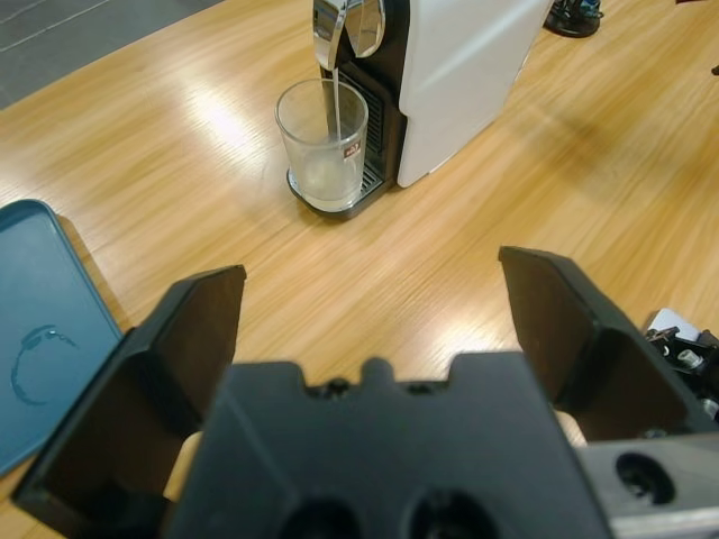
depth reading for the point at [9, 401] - 26 cm
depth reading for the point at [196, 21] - 45 cm
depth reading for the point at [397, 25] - 21 cm
